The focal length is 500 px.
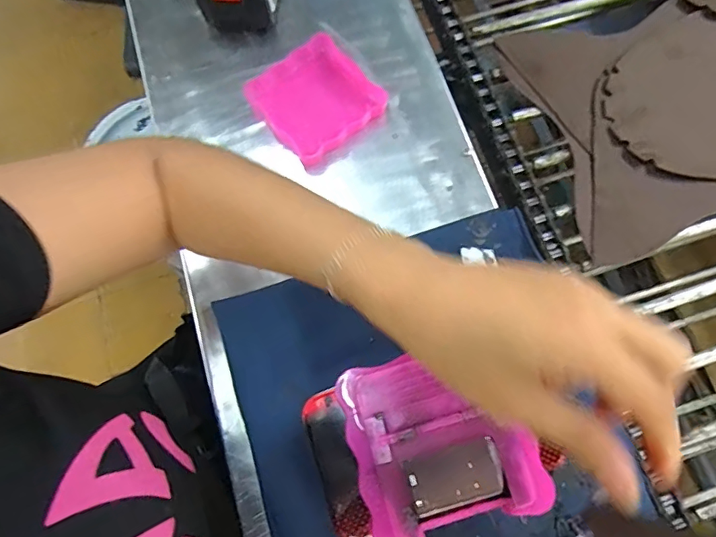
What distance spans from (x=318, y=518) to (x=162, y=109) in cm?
40.8

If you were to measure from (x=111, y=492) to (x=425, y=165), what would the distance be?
37.4 centimetres

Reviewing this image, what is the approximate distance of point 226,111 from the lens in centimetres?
51.4

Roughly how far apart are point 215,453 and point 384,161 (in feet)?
1.009

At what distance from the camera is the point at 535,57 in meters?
0.537

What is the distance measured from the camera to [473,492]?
0.937ft

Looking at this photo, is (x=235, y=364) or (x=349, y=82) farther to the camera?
(x=349, y=82)

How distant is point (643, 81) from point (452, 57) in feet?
0.664

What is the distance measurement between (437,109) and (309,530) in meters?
0.401

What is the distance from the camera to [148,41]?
531 mm

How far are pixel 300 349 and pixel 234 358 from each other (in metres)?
0.057

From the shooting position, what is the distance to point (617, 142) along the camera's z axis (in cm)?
49.5

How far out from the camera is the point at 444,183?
48.3 cm

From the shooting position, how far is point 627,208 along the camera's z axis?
1.565 feet

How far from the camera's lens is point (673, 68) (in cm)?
51.5

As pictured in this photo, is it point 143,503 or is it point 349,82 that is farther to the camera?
point 349,82

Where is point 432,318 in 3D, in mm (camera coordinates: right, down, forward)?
(31, 21, 207)

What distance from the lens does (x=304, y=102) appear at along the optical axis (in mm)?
501

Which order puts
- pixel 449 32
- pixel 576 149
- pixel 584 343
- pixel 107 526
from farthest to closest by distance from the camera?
pixel 449 32, pixel 576 149, pixel 107 526, pixel 584 343

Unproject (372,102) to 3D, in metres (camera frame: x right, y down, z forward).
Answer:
(0.015, -0.164, 0.493)

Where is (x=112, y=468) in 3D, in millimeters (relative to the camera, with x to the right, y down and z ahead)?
(-112, 91, 235)

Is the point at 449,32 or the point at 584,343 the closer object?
the point at 584,343

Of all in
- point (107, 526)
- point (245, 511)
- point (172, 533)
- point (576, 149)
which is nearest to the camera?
point (107, 526)
